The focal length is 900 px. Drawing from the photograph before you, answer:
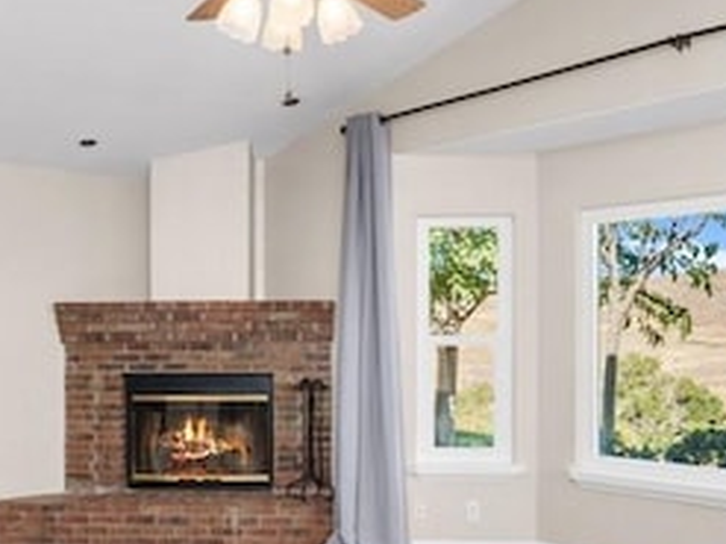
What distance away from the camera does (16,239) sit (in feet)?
18.8

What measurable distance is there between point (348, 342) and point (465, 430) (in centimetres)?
92

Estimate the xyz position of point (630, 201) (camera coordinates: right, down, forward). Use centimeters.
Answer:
(145, -38, 505)

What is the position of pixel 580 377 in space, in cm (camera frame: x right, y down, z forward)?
(123, 61, 519)

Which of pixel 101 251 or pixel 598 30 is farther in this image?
pixel 101 251

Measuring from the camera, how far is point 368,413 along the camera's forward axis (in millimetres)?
5180

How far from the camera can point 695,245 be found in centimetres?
497

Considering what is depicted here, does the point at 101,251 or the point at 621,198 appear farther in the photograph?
the point at 101,251

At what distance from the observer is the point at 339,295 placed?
214 inches

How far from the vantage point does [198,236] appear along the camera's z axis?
5.96m

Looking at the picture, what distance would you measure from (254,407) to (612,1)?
323 cm

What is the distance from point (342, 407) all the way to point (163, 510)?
4.34 feet

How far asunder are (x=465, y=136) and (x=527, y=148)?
38cm

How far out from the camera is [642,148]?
5.00m

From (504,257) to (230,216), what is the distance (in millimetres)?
1825

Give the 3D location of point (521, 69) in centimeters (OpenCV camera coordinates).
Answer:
(82, -106, 485)

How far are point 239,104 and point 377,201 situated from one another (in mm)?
1010

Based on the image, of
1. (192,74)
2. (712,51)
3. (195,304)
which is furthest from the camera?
(195,304)

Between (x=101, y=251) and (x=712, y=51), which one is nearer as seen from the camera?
(x=712, y=51)

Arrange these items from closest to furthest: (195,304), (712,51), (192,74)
(712,51), (192,74), (195,304)

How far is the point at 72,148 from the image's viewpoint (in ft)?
18.4

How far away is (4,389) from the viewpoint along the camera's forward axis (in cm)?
563

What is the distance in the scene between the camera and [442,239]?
552 cm
